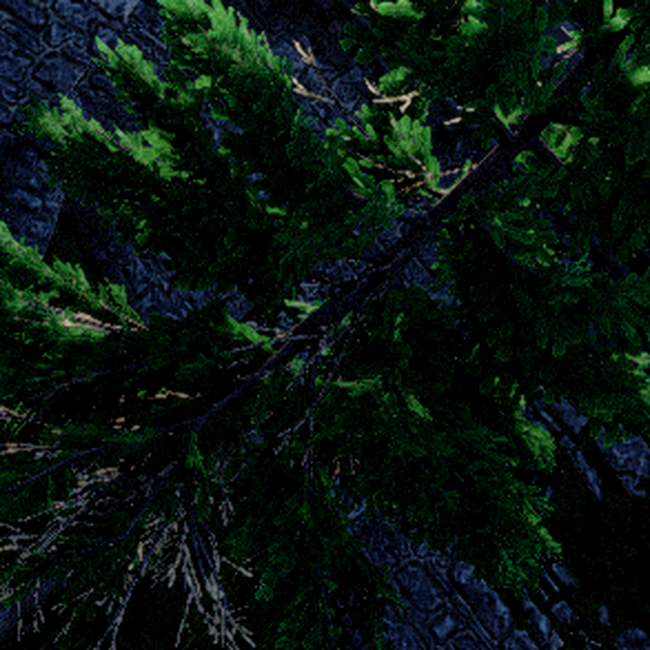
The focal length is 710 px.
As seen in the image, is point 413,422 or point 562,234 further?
point 562,234

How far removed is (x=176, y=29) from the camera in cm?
396

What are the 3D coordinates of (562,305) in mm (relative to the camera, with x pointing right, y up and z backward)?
(1284, 94, -3870)

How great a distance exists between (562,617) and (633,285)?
29.1 ft

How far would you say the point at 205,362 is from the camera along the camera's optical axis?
4.63 metres

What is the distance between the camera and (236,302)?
1486 centimetres

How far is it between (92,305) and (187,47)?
2319 millimetres

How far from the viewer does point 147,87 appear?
13.1ft

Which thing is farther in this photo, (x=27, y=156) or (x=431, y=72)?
(x=27, y=156)

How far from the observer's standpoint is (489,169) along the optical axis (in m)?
4.85

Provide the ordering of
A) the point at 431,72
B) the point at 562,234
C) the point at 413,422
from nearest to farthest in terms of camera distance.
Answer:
1. the point at 413,422
2. the point at 431,72
3. the point at 562,234

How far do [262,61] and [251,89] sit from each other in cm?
25

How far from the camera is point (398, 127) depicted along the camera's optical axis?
5691mm

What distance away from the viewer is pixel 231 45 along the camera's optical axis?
3423 mm

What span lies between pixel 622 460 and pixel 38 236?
1057 cm

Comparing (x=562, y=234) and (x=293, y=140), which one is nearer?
(x=293, y=140)

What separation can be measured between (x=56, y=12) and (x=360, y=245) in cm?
834

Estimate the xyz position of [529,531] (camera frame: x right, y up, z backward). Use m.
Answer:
(1.40, -1.43, -4.79)

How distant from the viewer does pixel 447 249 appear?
18.7 ft

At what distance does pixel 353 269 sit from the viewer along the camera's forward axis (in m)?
13.7

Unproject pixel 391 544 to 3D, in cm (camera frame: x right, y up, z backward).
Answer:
(118, -392, -1231)

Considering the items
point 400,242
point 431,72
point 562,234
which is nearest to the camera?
point 431,72

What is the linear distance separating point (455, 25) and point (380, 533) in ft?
32.8
